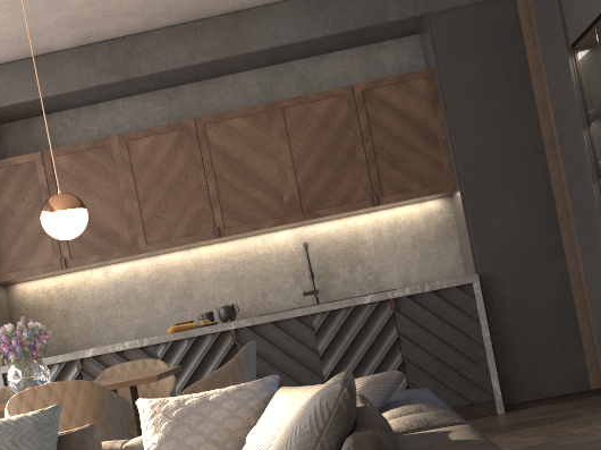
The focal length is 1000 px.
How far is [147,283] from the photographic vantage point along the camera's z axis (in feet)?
24.4

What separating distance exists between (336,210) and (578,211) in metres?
1.61

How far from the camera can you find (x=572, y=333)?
6824mm

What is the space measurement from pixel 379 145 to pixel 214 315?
5.65 feet

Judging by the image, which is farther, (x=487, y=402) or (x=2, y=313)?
(x=2, y=313)

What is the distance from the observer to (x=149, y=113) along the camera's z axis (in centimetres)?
754

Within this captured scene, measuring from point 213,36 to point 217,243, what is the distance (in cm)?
148

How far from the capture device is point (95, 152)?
7.18 m

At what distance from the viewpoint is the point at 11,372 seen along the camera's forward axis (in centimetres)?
489

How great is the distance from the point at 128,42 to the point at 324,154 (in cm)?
158

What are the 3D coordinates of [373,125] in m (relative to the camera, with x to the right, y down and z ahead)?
(0.50, -0.69, 7.14)

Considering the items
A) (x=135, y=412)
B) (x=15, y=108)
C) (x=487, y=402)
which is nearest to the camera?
(x=135, y=412)

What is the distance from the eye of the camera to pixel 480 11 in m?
7.02

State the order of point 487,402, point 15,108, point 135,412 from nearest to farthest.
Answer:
1. point 135,412
2. point 487,402
3. point 15,108

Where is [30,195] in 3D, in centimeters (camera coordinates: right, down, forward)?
(-195, -21, 717)

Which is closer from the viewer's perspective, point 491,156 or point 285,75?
point 491,156

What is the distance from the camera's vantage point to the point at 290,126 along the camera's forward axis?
7.15 m

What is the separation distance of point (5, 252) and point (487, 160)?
11.3 ft

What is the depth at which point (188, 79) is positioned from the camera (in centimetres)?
745

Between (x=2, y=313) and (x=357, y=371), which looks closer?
(x=357, y=371)

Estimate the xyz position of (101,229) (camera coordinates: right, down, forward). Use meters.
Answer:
(-1.43, 0.03, 7.14)

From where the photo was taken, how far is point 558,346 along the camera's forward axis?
6.82 m

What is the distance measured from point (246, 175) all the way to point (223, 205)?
0.27 meters
